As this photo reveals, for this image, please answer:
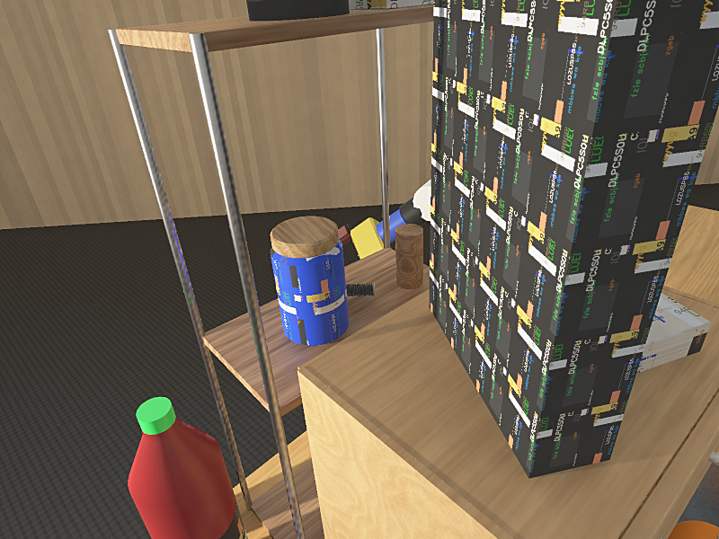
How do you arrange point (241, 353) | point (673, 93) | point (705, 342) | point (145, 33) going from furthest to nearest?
point (241, 353)
point (705, 342)
point (145, 33)
point (673, 93)

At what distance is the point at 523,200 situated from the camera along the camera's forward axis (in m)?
0.242

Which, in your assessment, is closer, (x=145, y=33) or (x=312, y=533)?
(x=145, y=33)

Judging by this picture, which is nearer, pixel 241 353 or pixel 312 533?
pixel 241 353

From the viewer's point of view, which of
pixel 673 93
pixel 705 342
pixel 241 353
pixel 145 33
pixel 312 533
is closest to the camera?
pixel 673 93

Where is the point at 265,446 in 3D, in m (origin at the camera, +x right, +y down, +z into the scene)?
(-0.314, 0.591, 1.616)

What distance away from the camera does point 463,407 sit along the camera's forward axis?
1.107 feet

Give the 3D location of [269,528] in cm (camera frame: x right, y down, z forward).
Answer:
(-12.1, 34.6, 64.6)

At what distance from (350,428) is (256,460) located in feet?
4.478

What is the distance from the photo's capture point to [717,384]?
34.2cm

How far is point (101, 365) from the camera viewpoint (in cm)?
202.8

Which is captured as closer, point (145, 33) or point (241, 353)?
point (145, 33)

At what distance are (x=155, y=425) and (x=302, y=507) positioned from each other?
32.7cm

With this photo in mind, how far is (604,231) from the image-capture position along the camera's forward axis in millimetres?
207

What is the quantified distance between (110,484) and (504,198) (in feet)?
5.538

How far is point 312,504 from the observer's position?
0.672m

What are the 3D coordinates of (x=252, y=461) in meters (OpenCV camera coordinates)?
(-0.348, 0.622, 1.567)

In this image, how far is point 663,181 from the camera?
20.0cm

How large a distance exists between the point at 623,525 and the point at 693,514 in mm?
331

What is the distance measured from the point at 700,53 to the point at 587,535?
23.4cm

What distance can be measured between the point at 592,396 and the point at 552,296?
0.072m

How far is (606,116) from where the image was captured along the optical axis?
0.592 ft

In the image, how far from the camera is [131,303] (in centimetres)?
243.0
